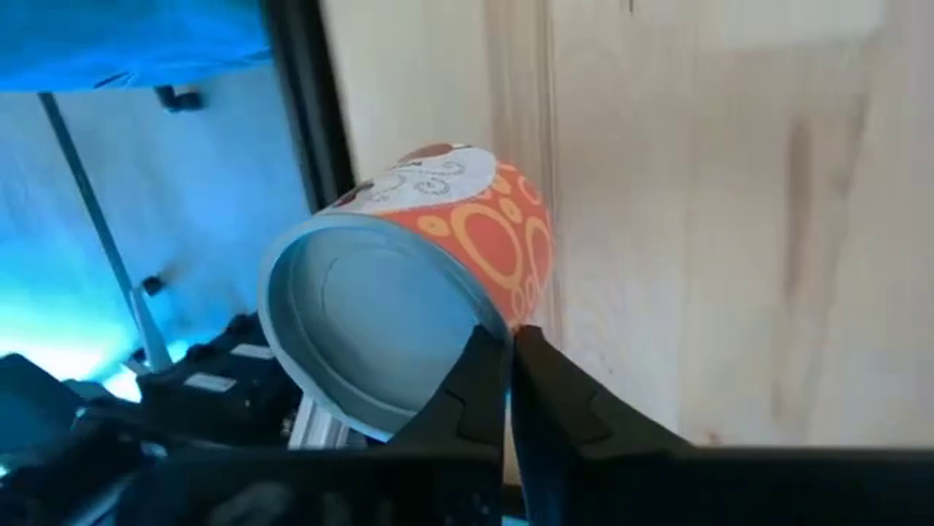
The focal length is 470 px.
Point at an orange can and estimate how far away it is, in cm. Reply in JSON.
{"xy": [489, 237], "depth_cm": 10.1}
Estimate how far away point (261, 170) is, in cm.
112.1
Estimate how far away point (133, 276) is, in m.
1.498
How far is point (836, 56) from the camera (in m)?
0.140
